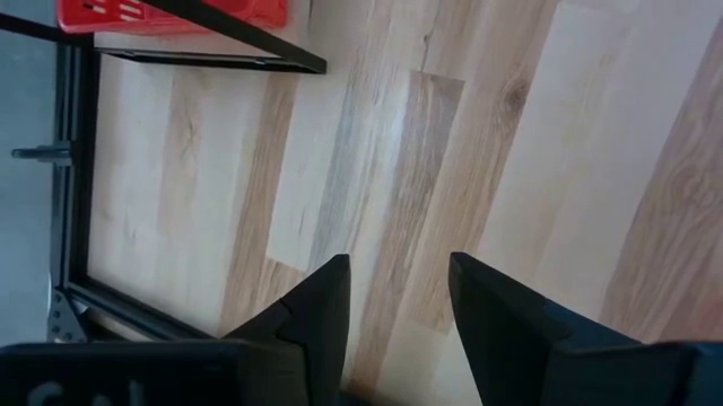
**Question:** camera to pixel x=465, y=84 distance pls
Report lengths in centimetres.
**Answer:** 26.0 cm

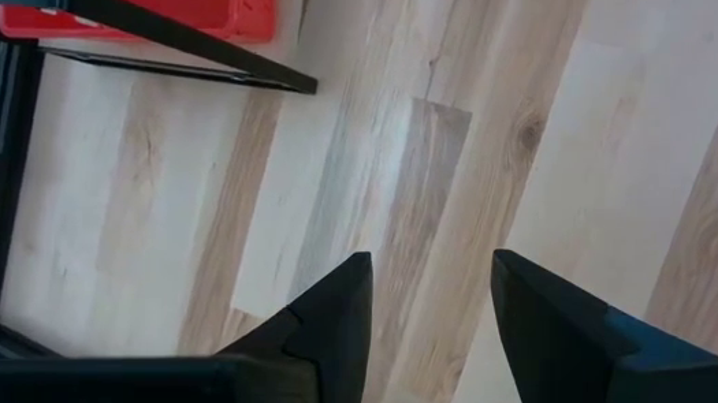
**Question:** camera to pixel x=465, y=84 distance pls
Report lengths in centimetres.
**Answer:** 27.4 cm

